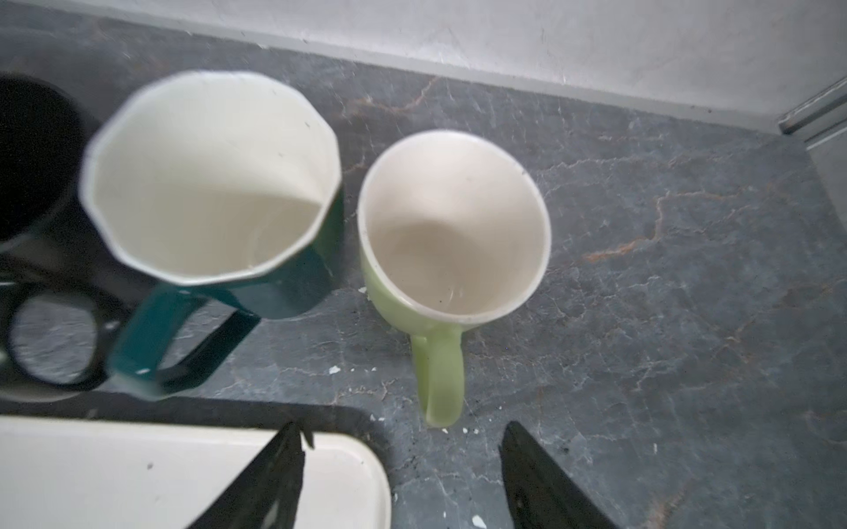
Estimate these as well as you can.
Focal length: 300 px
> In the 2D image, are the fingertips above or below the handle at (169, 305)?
Below
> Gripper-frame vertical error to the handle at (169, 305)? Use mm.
Up: 30 millimetres
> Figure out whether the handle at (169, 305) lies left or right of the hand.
Left
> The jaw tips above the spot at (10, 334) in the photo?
No
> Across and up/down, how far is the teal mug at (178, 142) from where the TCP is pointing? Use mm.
Left: 89 millimetres; up: 75 millimetres
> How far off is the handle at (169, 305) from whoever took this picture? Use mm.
~102 millimetres
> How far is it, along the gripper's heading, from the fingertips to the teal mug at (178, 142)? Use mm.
~67 millimetres
